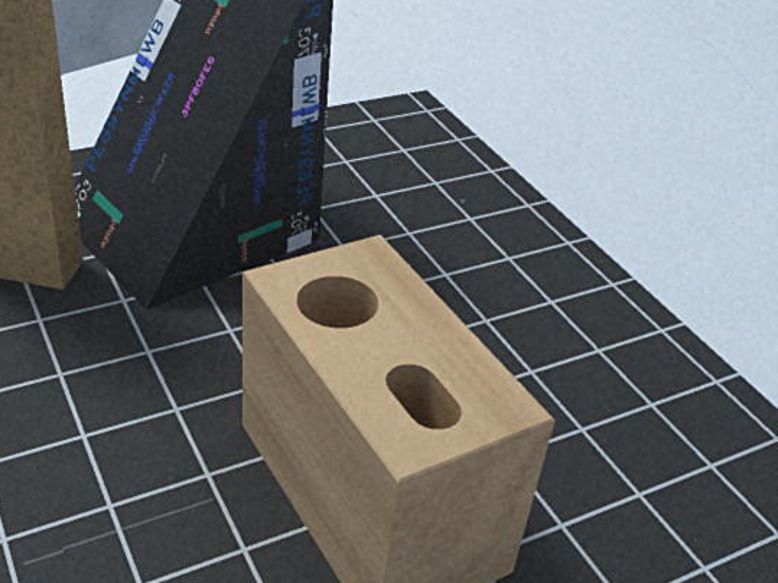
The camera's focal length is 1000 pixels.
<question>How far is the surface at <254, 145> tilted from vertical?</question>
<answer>0 degrees</answer>
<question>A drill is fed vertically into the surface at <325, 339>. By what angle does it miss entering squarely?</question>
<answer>0 degrees</answer>
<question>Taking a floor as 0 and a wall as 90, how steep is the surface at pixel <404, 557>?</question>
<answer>90 degrees</answer>
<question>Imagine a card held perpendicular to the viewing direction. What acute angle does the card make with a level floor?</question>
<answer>52 degrees</answer>
